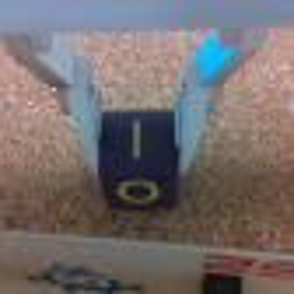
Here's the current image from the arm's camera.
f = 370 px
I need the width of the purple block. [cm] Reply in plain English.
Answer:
Somewhere near 3.6 cm.
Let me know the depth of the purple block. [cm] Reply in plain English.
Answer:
Estimated at 17.6 cm.
